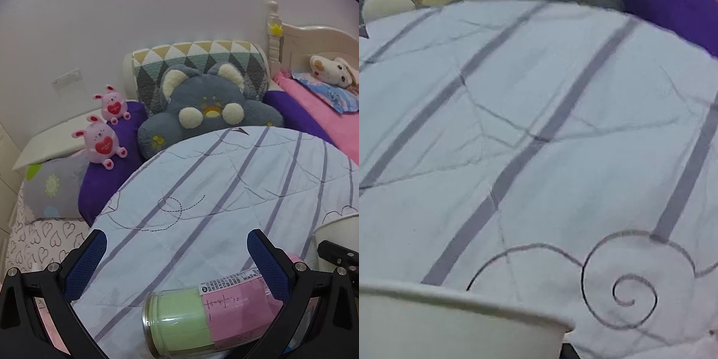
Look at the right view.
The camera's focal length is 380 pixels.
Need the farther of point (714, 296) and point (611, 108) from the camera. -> For point (714, 296) versus point (611, 108), the deeper object is point (611, 108).
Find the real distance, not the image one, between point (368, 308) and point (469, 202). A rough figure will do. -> The 3D distance between point (368, 308) and point (469, 202) comes to 87 mm.
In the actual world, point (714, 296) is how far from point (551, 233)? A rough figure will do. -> The estimated distance from point (551, 233) to point (714, 296) is 71 mm.
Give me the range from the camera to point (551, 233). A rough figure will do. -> Point (551, 233) appears at a camera distance of 148 mm.
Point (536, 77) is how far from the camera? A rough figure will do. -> Measured from the camera, point (536, 77) is 195 mm away.
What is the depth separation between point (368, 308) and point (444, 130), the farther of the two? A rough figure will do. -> The depth of point (444, 130) exceeds that of point (368, 308) by 107 mm.
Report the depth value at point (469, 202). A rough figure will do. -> From the lens, point (469, 202) is about 157 mm away.
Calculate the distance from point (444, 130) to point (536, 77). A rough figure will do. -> The 3D distance between point (444, 130) and point (536, 77) comes to 56 mm.
